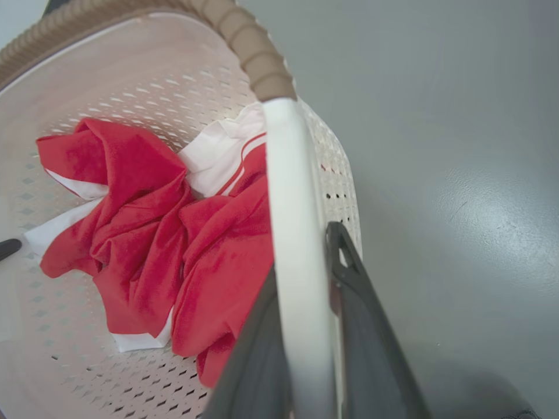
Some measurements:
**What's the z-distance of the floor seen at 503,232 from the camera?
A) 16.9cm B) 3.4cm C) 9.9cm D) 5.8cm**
A)

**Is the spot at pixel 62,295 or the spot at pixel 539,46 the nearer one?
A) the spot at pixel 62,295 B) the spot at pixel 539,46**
B)

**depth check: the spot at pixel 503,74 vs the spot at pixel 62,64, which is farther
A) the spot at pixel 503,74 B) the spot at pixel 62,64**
A)

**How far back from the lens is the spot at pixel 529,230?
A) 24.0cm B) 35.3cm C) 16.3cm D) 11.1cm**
C)

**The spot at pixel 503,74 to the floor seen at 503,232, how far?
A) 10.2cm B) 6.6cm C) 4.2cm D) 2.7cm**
A)

